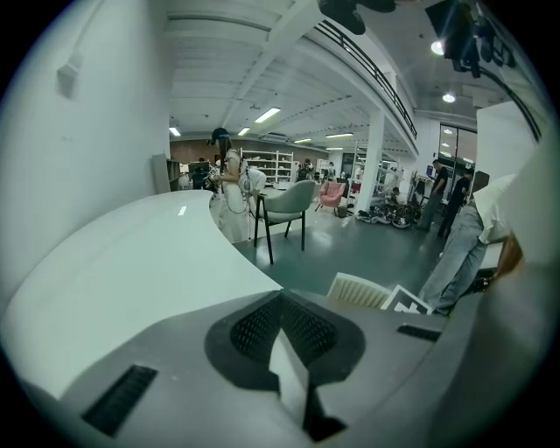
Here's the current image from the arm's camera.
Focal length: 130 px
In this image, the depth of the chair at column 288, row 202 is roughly 1034 mm.
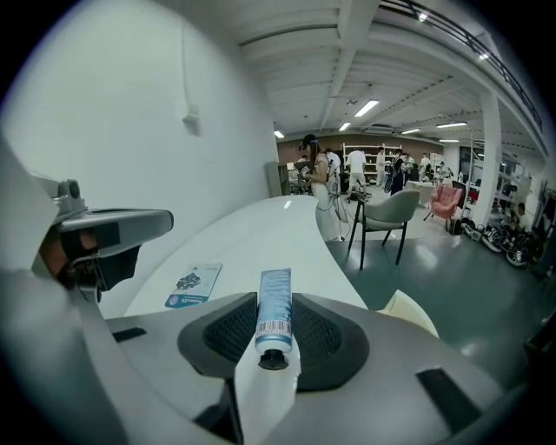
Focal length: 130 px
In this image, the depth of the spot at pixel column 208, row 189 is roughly 644 mm.
